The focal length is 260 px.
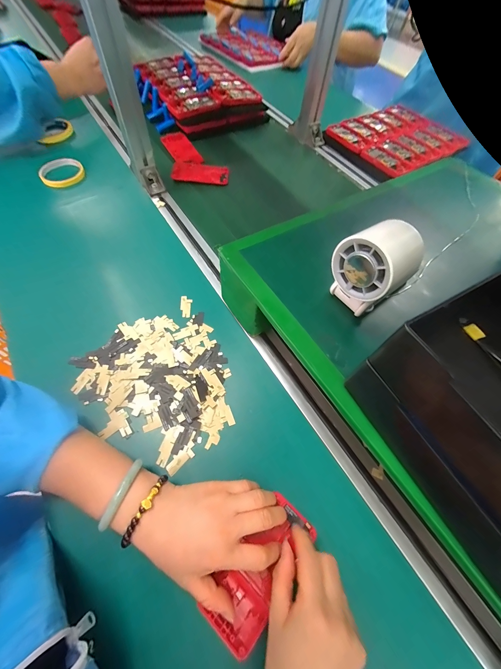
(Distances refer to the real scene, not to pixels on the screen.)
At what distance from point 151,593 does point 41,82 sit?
2.990 feet

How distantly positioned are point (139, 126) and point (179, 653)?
0.701 m

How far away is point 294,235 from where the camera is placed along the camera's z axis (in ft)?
1.171

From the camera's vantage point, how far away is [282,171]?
2.306ft

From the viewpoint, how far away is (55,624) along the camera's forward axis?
18.2 centimetres

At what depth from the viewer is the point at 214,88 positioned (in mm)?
655

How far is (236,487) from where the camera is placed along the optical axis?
0.269 metres

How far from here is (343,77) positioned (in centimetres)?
103.2

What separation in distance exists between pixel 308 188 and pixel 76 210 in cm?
62.7

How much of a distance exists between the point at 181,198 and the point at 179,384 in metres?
0.466

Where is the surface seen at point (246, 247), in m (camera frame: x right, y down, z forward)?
(-0.005, -0.112, 0.336)

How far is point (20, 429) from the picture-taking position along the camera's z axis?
257mm

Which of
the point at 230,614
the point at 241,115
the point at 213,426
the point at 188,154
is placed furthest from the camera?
the point at 241,115

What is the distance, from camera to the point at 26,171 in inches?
23.32

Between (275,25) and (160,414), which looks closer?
(160,414)

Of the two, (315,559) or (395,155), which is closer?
(315,559)

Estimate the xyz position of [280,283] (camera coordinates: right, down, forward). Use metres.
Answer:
(0.036, -0.062, 0.318)

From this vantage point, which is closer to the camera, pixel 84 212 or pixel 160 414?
pixel 160 414

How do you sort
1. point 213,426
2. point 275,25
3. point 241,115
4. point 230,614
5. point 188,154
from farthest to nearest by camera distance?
point 275,25
point 241,115
point 188,154
point 213,426
point 230,614

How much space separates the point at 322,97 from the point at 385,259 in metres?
0.637

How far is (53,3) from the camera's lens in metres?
0.840

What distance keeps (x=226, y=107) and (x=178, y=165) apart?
21.7 centimetres

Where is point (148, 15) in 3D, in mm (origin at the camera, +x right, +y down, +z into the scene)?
(-402, -1251, 1026)
